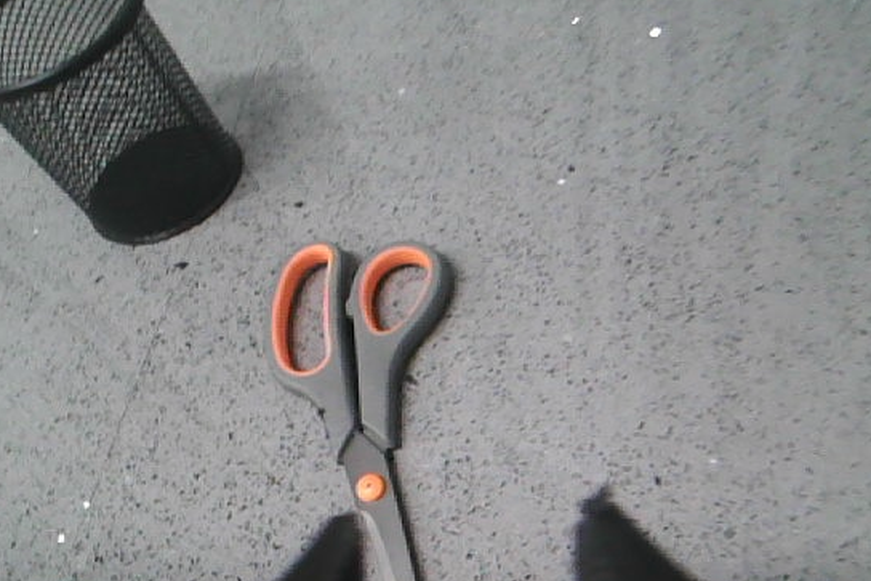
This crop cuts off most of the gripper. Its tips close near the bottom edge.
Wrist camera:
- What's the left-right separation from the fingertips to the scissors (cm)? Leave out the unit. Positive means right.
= -4.4
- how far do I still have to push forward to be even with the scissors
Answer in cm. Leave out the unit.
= 17.6
